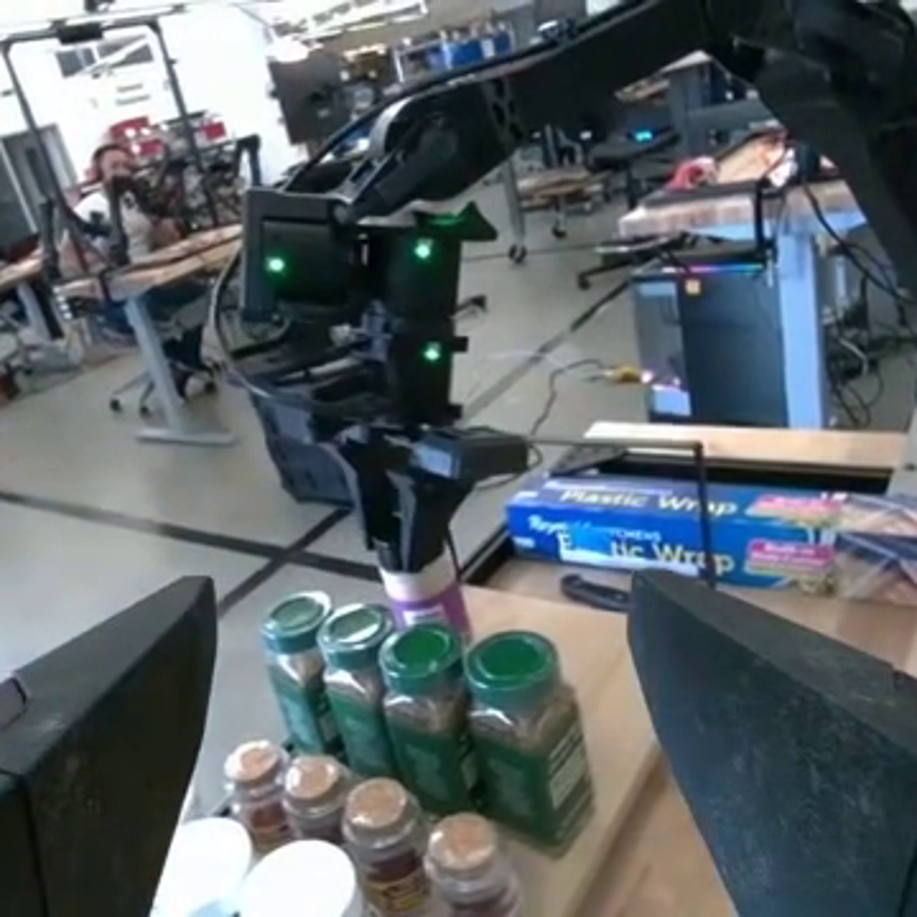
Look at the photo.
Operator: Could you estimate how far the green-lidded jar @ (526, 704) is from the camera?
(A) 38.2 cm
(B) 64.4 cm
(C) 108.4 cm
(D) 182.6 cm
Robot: (A)
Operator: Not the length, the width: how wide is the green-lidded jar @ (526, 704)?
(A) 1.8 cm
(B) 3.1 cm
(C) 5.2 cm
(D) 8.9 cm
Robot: (C)
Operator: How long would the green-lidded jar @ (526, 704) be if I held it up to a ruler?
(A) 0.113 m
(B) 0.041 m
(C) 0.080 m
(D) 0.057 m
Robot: (A)
